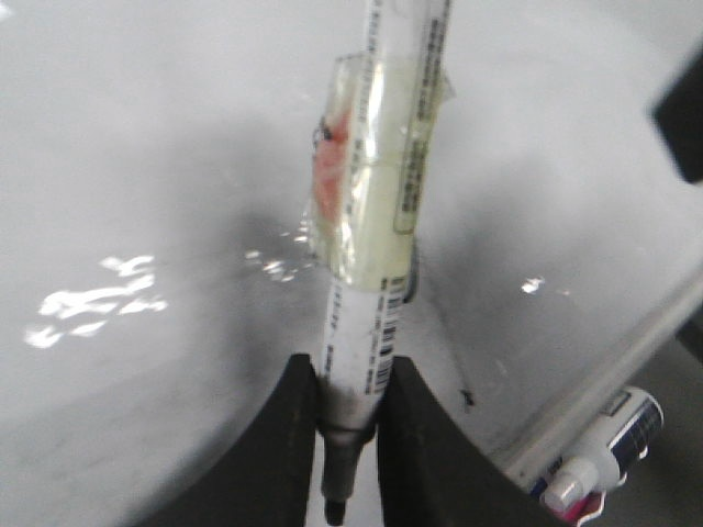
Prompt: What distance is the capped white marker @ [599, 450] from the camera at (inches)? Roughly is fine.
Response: Maybe 16 in.

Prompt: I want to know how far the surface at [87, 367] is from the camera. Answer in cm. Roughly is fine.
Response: That's 12 cm.

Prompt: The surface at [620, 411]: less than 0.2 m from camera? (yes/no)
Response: no

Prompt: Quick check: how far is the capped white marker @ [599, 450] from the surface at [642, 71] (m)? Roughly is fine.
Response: I'd say 0.26 m.

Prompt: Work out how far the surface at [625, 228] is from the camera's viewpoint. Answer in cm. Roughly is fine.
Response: The camera is 31 cm from the surface at [625, 228].

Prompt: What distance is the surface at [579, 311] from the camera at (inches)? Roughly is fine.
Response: 10 in or so.

